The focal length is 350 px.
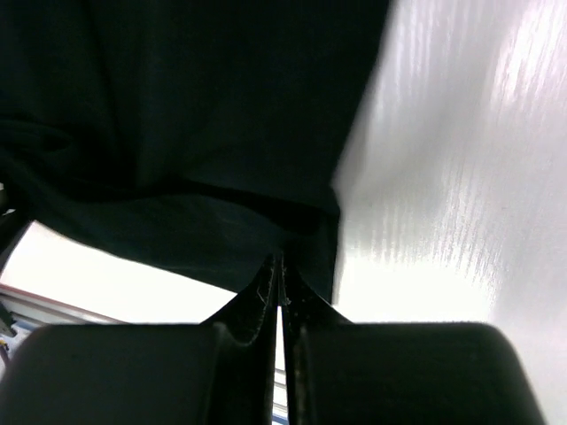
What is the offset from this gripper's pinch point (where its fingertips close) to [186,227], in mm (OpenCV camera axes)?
(-46, -13, 26)

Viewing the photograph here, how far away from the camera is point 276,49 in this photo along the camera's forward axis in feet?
0.376

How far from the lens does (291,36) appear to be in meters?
0.111

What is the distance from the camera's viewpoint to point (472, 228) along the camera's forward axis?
130 mm

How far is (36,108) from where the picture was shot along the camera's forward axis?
169 mm

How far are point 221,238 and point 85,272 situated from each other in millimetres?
156

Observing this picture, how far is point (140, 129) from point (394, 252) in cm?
12.4

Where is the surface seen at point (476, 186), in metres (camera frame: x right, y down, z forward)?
(0.068, -0.009, 0.121)

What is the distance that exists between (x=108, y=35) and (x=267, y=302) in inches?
4.76

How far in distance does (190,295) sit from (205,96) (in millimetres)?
139

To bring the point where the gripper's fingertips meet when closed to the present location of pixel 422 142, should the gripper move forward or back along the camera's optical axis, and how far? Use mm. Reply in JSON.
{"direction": "back", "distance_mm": 30}

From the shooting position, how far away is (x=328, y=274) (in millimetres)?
165

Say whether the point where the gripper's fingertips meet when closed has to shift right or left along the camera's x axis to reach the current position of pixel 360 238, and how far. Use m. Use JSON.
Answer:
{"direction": "right", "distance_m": 0.036}

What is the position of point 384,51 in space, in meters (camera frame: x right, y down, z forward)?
(0.032, -0.051, 0.109)

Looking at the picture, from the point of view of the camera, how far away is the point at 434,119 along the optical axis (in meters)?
0.114

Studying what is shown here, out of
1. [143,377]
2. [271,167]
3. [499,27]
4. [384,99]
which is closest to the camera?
[143,377]

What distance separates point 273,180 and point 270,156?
1.1 cm

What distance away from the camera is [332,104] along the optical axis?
4.80 inches

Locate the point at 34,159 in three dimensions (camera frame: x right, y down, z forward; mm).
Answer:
(-133, -29, 184)

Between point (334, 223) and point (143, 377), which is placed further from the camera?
point (334, 223)

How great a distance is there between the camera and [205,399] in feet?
0.100

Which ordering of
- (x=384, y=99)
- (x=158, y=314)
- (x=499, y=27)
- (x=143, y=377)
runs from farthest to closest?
(x=158, y=314)
(x=384, y=99)
(x=499, y=27)
(x=143, y=377)

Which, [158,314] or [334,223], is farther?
[158,314]

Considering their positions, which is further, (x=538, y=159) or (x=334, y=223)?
(x=334, y=223)

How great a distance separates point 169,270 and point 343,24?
0.534ft

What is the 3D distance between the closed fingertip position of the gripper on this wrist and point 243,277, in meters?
0.045

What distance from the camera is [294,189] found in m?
0.146
